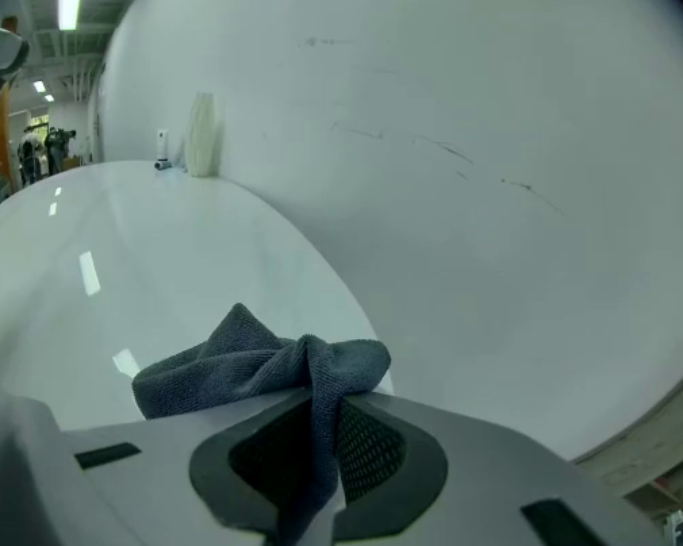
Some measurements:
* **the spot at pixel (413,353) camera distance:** 15in
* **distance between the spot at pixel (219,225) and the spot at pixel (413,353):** 16in
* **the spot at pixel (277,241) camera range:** 11in
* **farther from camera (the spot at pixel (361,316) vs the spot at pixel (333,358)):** The spot at pixel (361,316)
